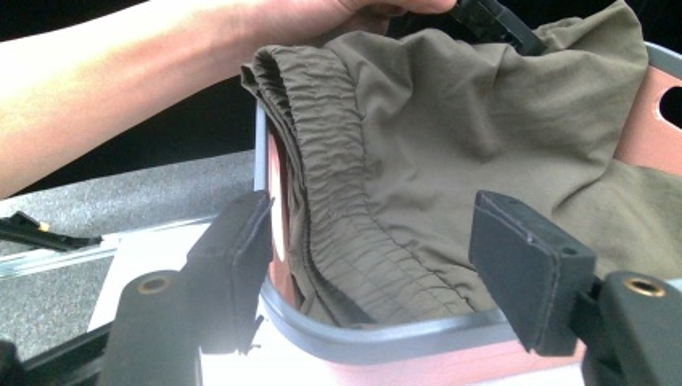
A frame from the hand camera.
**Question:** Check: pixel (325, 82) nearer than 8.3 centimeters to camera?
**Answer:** No.

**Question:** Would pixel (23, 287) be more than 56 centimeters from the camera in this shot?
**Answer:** Yes.

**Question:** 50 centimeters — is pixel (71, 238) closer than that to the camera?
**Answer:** No.

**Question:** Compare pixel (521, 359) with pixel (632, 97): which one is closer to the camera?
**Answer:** Pixel (521, 359).

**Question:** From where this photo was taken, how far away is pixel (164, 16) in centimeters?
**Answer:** 21.0 centimeters.

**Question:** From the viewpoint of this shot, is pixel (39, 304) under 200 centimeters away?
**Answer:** Yes.

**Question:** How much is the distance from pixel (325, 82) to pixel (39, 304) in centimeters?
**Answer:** 123.1 centimeters.

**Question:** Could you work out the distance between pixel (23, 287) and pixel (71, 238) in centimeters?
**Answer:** 17.6 centimeters.

